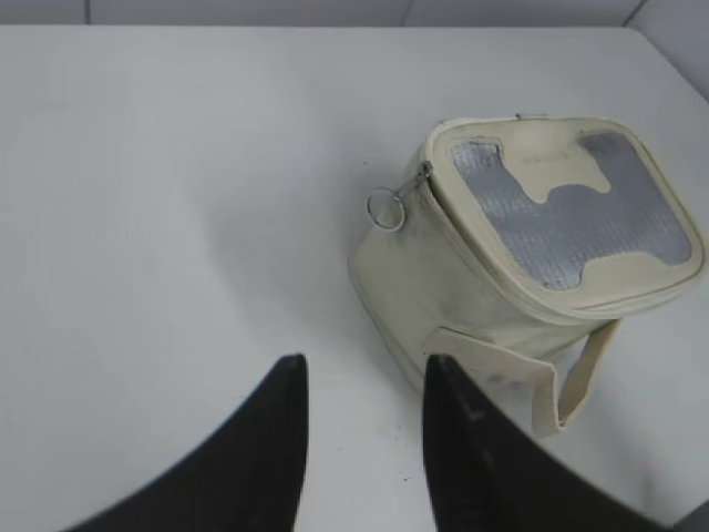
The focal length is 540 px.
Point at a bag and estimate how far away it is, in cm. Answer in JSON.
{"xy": [527, 232], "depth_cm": 32.4}
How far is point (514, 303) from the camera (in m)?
0.303
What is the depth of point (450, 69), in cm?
65.2
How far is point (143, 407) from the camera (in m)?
0.334
